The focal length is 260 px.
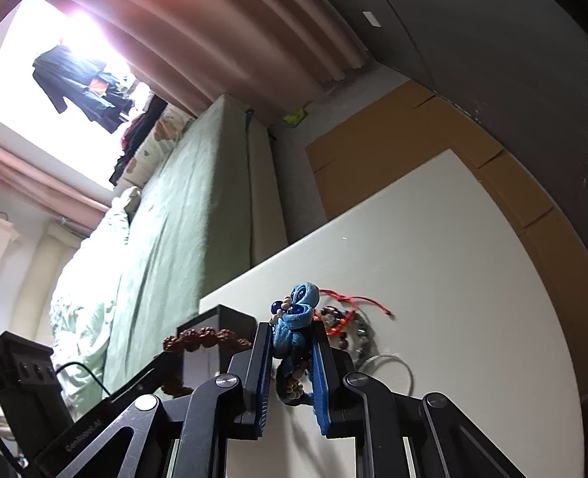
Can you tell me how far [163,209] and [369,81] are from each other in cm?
124.0

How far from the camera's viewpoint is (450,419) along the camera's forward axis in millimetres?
50

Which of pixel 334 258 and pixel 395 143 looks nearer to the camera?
pixel 334 258

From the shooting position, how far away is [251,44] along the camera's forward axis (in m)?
1.107

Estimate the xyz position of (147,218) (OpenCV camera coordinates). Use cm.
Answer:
(-68.0, -11.1, 109.8)

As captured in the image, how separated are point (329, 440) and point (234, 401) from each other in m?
0.183

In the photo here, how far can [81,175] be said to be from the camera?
1.571 metres

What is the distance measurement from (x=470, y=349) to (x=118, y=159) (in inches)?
90.73

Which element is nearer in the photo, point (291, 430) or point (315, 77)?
point (291, 430)

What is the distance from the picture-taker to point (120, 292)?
939 millimetres

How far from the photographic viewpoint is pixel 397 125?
94.8cm

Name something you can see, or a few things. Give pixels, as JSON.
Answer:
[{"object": "blue bracelet", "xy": [295, 325]}]

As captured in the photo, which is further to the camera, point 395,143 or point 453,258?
point 395,143

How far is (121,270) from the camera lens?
110.2 cm

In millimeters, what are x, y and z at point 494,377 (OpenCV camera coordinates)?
(146, 94, 129)

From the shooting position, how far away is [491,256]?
6.73 inches

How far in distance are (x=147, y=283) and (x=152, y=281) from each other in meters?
0.049

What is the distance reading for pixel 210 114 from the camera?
1.228 metres
